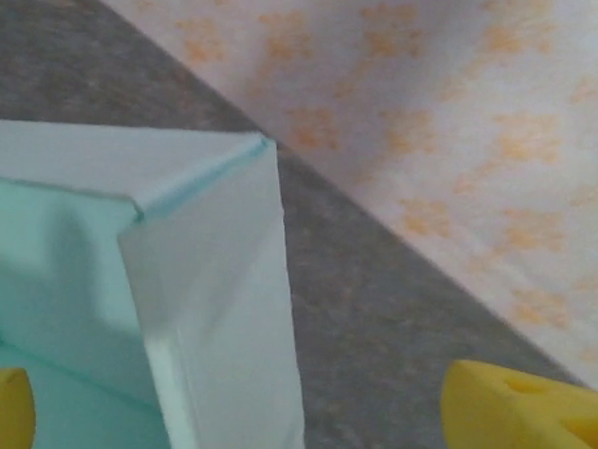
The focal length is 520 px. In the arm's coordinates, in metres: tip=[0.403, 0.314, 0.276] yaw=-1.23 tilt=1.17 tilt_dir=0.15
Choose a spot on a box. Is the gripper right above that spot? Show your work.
Box: at (203, 305)
Spot straight below the gripper: (220, 401)
Offset right in the picture ~ -0.009 m
Offset up in the picture ~ 0.012 m
Picture right, in the arm's axes = (cos(yaw), sin(yaw)) = (cos(-1.23), sin(-1.23)) = (0.334, -0.942)
Picture up, in the arm's axes = (-sin(yaw), cos(yaw)) = (0.942, 0.334)
Move = offset right * picture right + offset up * picture up = -0.009 * (0.334, -0.942) + 0.012 * (0.942, 0.334) = (0.008, 0.012) m
Target = tip + move = (0.403, 0.314) + (0.008, 0.012) = (0.411, 0.326) m
Distance to move = sqrt(0.008**2 + 0.012**2) = 0.014 m
Lined up (within 0.02 m)? 0.014 < 0.02, so yes
